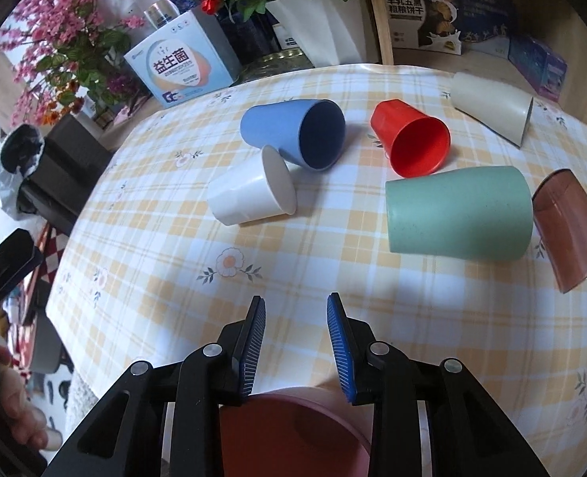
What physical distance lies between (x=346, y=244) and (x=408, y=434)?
16.5 cm

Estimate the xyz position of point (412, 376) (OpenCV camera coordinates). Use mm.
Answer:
(36, 41, 59)

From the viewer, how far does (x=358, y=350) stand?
0.075m

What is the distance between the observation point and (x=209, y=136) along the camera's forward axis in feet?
1.142

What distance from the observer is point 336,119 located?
0.221 metres

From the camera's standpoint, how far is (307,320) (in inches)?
7.04

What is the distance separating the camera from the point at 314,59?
350mm

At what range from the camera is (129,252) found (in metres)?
0.284

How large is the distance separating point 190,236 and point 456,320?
0.875 ft

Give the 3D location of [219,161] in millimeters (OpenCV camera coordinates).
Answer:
(-97, -103, 305)

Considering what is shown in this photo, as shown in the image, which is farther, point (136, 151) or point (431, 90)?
point (136, 151)

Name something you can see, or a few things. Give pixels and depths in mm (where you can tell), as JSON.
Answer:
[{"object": "pink cup", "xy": [294, 438]}, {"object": "blue cup", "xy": [294, 130], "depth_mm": 192}, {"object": "white cup", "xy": [250, 192], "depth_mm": 190}, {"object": "green cup", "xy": [461, 212], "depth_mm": 125}, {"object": "red cup", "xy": [411, 140], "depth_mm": 197}]

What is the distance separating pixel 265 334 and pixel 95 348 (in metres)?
0.266

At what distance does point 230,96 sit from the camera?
0.403 metres

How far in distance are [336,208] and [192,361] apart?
0.585 ft

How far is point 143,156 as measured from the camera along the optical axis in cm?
41.3

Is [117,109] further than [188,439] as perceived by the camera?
Yes
